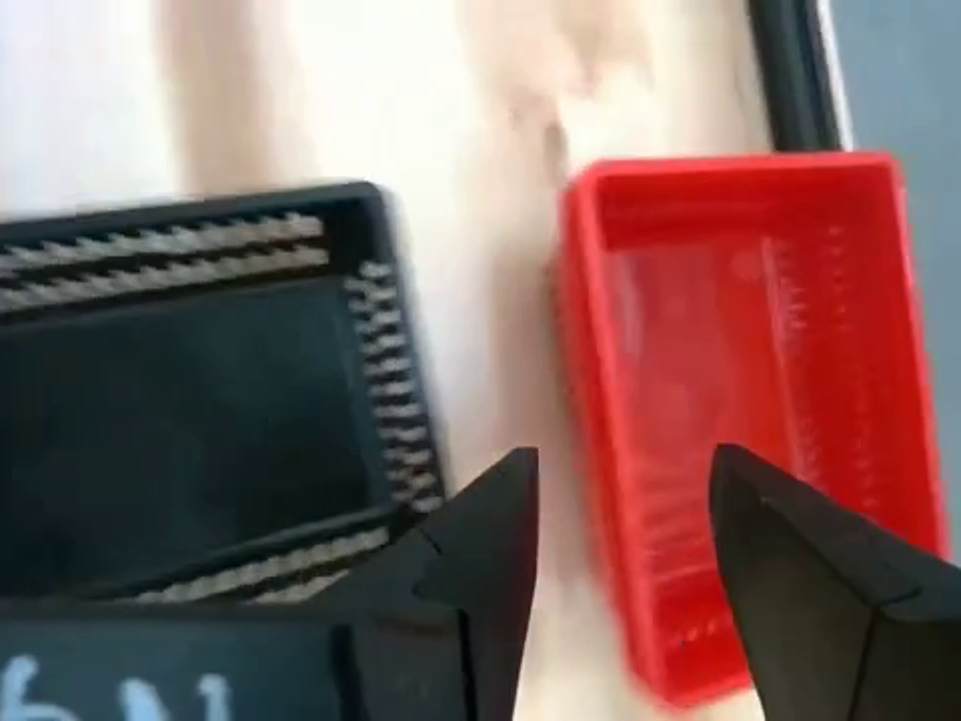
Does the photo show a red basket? yep
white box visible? nope
